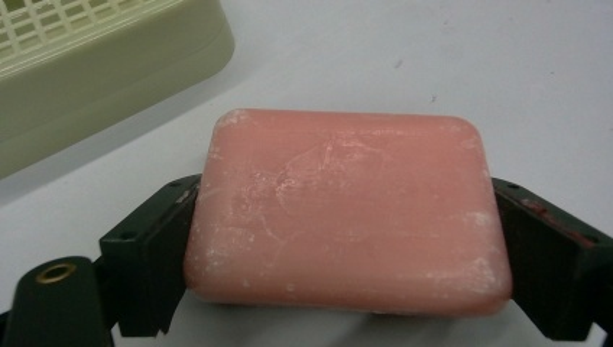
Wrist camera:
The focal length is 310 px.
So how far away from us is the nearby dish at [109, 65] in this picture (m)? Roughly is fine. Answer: 0.11 metres
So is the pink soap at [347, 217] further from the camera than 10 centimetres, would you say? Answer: no
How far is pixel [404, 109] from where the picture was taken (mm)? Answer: 124 millimetres
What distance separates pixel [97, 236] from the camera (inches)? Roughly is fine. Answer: 4 inches
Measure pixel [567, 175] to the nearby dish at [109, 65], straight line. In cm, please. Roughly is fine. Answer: 16 centimetres
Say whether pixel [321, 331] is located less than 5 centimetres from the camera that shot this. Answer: no
